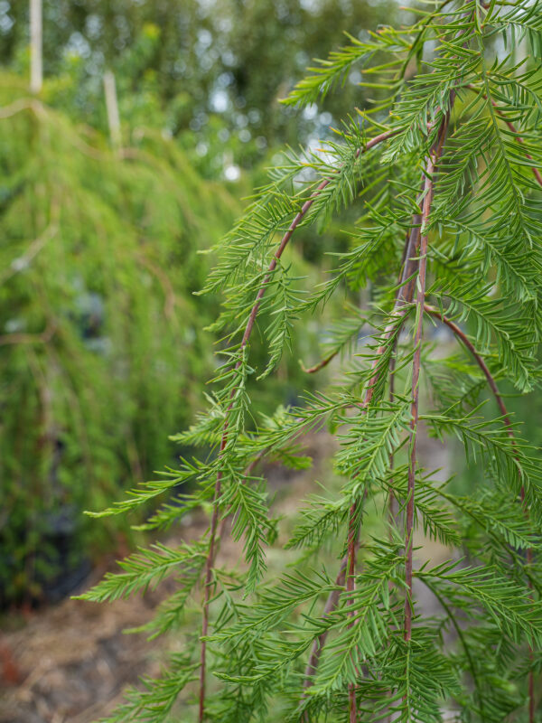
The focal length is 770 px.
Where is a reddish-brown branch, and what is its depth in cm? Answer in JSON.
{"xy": [417, 349], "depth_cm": 47.7}
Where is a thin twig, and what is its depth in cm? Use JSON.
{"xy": [510, 434], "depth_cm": 56.0}
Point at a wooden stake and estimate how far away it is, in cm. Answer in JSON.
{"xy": [112, 108], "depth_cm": 271.4}
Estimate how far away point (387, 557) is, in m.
0.49
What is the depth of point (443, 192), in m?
0.50
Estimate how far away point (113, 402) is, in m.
1.70
